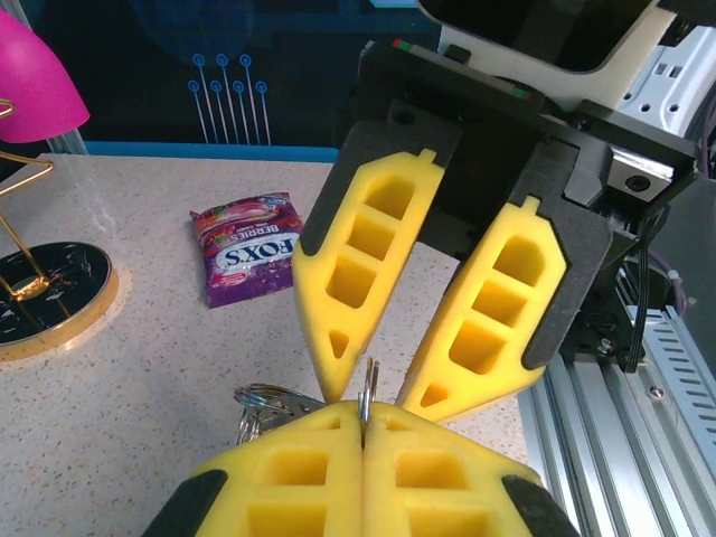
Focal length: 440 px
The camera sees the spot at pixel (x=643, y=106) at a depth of 32.5 centimetres.
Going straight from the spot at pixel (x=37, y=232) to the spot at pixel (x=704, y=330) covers 75.1 centimetres.
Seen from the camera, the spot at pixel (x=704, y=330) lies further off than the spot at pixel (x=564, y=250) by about 30.1 centimetres.
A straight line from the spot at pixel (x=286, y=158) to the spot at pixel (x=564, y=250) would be 64.0 centimetres long.
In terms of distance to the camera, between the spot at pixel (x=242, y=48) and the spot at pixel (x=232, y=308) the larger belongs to the spot at pixel (x=242, y=48).
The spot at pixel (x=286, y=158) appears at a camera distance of 69.7 centimetres.
